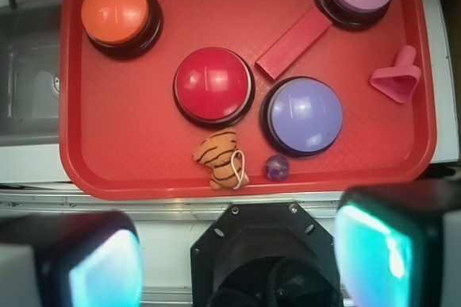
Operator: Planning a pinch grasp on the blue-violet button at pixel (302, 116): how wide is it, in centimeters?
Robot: About 8.4 cm, judging by the image.
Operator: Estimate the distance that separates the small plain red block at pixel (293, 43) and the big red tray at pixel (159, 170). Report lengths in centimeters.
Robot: That's roughly 20.3 cm.
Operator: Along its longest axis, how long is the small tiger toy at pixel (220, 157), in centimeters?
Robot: I'd say 5.7 cm.
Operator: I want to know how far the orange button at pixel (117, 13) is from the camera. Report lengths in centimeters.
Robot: The depth is 26.3 cm.
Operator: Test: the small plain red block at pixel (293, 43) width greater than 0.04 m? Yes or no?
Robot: No.
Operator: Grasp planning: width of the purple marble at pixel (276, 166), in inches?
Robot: Something like 1.0 in.
